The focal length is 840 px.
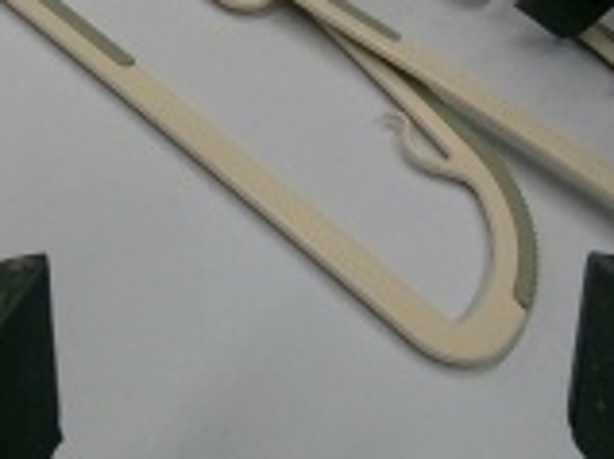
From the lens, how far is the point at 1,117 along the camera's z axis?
23.8 cm

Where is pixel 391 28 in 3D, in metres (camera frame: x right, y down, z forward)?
(0.029, -0.070, 0.298)

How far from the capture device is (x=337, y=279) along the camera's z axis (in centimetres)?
22.3

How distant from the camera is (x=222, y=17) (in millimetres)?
284

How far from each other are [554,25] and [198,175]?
144 mm

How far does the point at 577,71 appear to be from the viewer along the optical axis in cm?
30.3

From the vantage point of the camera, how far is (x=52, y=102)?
246 mm

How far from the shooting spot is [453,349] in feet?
0.702

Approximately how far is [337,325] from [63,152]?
0.300 feet

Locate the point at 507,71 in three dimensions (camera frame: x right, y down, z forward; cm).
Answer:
(6.9, -5.4, 29.5)

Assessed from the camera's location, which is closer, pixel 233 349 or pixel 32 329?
pixel 32 329

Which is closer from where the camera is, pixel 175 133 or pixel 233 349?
pixel 233 349

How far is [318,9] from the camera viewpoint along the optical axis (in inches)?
11.36

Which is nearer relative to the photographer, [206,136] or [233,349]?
[233,349]

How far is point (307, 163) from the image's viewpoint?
0.814 ft

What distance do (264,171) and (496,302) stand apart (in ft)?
0.242

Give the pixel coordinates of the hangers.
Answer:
(283, 198)

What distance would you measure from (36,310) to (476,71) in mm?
227
